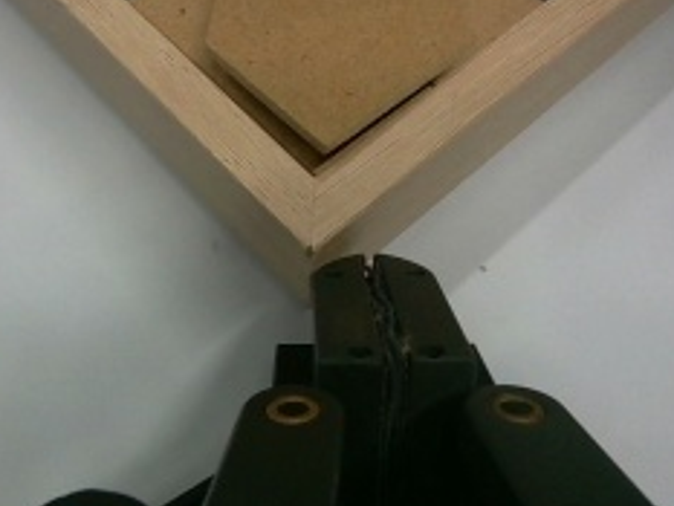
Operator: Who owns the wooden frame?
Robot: I can't tell who owns it from the photo.
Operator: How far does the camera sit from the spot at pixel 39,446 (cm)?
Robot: approx. 10.5 cm
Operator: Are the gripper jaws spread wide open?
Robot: No, they're closed.
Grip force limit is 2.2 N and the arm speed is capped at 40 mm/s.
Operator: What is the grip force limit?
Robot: The grip force limit is 2.2 N.
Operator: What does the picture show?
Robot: A black gripper with closed jaws is at the corner of a light wooden frame or tray holding a brown board piece, on a pale surface.
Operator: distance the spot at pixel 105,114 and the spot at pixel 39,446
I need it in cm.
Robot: approx. 7.1 cm
